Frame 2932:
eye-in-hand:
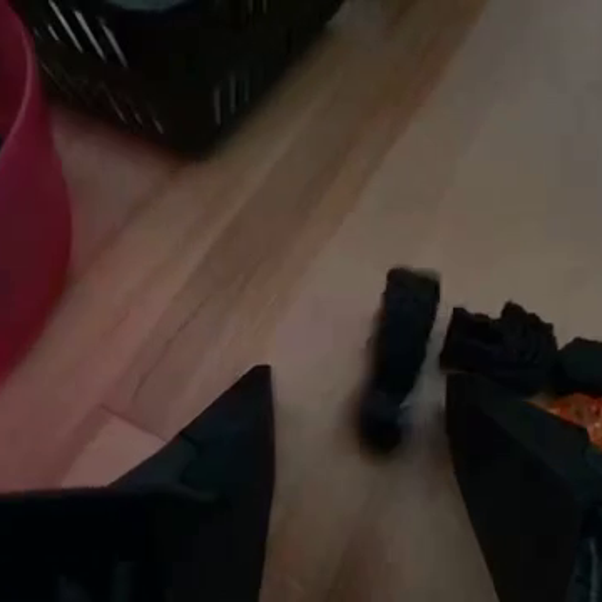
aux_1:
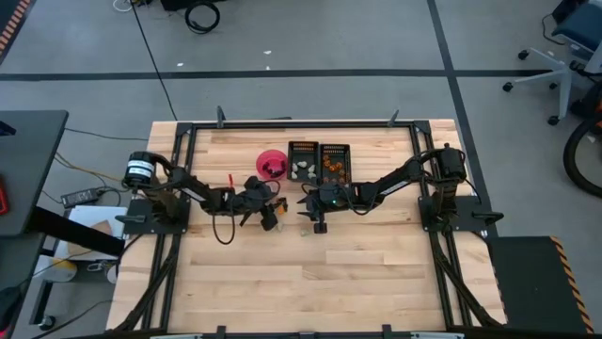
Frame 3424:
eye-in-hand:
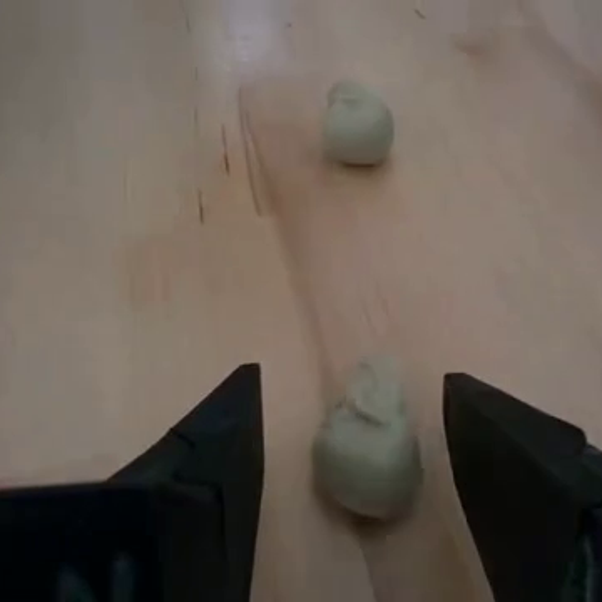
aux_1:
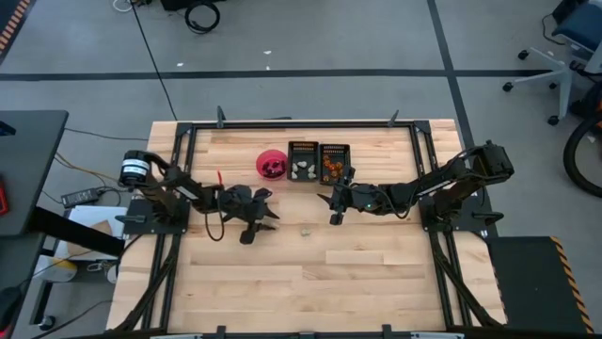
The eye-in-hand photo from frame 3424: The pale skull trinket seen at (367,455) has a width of two centimetres.
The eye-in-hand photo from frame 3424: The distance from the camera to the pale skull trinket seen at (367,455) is ten centimetres.
